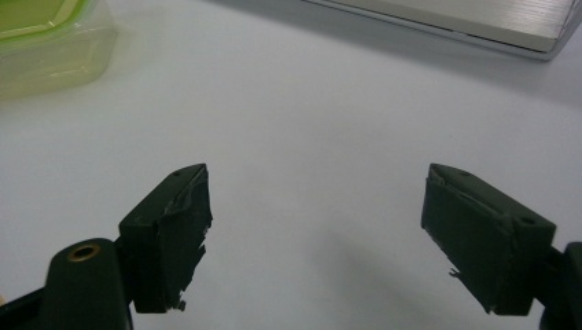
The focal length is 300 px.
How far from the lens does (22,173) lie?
0.639 ft

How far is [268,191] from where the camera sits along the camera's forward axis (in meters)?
0.167

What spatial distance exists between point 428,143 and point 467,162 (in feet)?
0.074

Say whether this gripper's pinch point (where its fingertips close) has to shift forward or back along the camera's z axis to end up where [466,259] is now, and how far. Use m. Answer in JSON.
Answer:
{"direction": "back", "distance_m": 0.036}

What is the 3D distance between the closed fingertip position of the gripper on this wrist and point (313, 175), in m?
0.058

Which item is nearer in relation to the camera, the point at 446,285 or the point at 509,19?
the point at 446,285

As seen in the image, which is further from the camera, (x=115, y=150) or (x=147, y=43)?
(x=147, y=43)

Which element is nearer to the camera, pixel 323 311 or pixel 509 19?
pixel 323 311

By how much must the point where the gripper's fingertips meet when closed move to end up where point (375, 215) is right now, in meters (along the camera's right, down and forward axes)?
(0.034, 0.019, 0.040)

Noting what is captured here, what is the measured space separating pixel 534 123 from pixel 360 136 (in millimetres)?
101

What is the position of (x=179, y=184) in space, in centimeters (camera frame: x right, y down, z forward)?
(-3.1, 0.6, 8.2)

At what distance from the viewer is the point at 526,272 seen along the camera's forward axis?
0.063 m

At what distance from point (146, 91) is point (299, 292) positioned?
0.188 metres

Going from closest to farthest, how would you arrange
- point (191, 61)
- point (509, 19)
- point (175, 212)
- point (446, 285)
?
point (175, 212)
point (446, 285)
point (509, 19)
point (191, 61)

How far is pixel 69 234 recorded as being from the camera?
0.166 m

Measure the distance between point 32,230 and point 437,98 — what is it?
0.257 metres

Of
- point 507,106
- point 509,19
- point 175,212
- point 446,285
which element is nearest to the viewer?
point 175,212

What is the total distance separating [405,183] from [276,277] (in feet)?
0.273

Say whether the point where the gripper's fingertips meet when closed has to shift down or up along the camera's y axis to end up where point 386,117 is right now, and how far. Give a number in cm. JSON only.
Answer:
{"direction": "up", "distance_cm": 3.6}

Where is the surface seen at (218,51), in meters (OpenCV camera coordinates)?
(-0.060, -0.095, 0.249)

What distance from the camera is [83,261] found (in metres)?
0.061

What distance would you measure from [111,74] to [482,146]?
27.6 centimetres

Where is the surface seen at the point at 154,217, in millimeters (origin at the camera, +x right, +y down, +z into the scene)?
(-31, 12, 67)

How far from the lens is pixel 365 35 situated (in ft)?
0.783

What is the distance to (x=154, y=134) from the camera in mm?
203

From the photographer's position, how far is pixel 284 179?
170 mm

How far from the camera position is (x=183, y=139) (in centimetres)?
19.7
